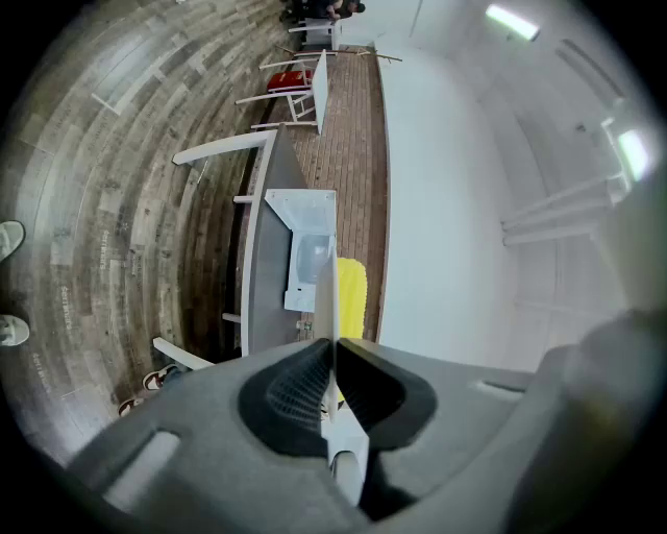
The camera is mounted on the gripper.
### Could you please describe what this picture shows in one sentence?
A fisheye view, turned on its side, shows a gray and black gripper at a thin white panel near an open white box-like appliance and a bright yellow item, in a room with wood-look flooring, white walls and a few people partly in view.

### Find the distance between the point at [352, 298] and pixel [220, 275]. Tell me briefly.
The point at [352, 298] and pixel [220, 275] are 5 feet apart.

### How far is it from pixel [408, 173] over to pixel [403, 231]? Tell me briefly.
The 3D distance between pixel [408, 173] and pixel [403, 231] comes to 2 feet.

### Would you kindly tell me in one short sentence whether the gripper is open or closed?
The gripper is closed on something thin.

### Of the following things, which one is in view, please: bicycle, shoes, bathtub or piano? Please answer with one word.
Shoes

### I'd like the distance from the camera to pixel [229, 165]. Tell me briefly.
Pixel [229, 165] appears at a camera distance of 4 feet.

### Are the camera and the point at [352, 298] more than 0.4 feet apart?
Yes

